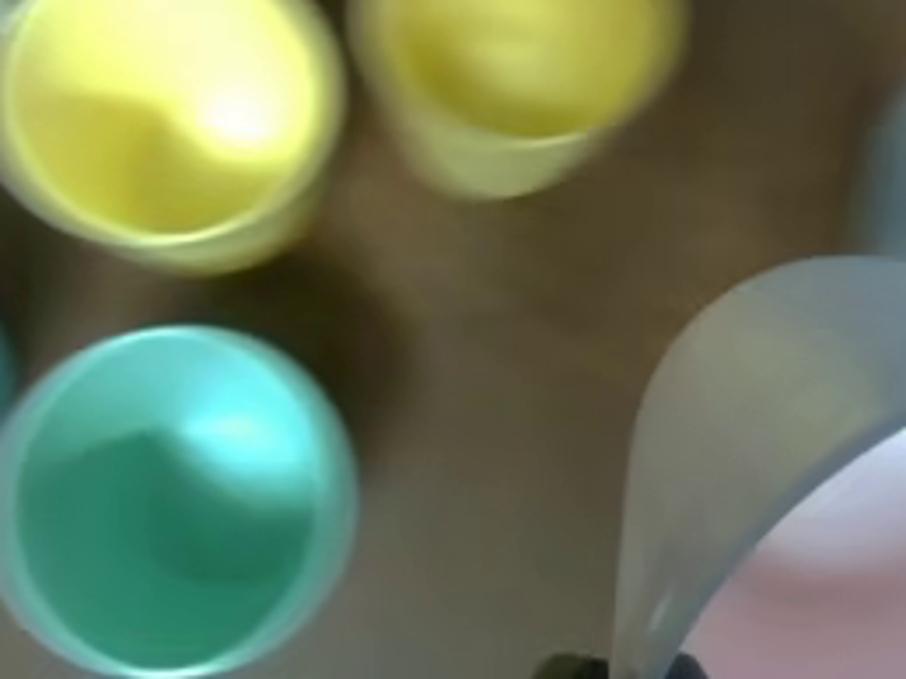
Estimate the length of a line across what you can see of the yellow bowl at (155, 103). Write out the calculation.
True size ~ 8.1 cm
Opposite edges: (1, 42), (330, 152)
Apparent size = sqrt((330 - 1)**2 + (152 - 42)**2) = 347 px
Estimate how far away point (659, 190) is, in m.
0.381
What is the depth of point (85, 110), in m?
0.304
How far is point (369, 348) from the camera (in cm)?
35.4
